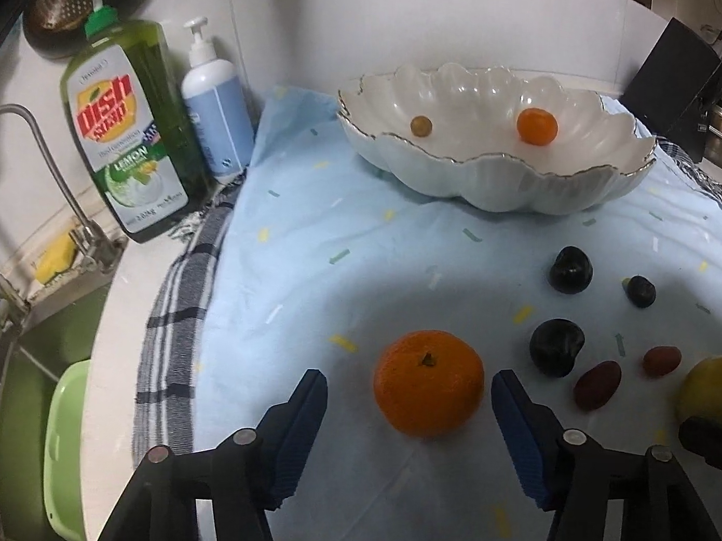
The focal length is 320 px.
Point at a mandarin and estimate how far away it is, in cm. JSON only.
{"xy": [428, 383], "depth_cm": 11.7}
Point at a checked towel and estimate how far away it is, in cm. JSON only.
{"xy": [174, 314], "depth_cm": 17.7}
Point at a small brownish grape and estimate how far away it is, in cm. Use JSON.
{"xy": [421, 125], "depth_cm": 29.8}
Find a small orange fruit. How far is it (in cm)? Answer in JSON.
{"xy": [537, 126], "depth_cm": 27.7}
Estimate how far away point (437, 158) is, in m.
0.167
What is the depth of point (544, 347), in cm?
14.1
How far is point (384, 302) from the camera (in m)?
0.180
